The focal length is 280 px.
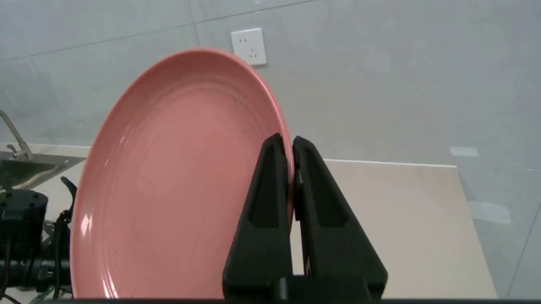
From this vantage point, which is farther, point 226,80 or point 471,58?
point 471,58

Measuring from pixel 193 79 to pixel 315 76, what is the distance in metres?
0.52

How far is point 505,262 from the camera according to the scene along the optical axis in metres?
0.70

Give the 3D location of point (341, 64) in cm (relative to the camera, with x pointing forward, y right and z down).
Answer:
(61.4, 16.7, -20.0)

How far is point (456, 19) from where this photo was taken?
1.628 feet

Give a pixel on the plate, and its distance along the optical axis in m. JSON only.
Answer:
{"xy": [169, 186], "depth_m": 0.172}

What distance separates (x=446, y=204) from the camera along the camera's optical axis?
51.4 centimetres

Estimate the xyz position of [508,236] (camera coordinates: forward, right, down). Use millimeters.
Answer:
(667, 592, 203)

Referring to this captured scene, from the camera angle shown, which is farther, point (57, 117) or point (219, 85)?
point (57, 117)

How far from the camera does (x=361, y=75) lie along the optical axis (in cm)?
61.0

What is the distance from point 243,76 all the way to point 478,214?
0.77m

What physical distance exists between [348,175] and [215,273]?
0.55 metres

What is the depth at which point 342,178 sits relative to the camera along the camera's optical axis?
64.4 cm

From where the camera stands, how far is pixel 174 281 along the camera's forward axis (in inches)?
5.96

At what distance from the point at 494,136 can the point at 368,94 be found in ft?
0.89

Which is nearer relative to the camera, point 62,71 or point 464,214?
point 464,214

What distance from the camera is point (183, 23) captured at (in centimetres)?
71.1

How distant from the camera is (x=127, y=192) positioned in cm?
18.6
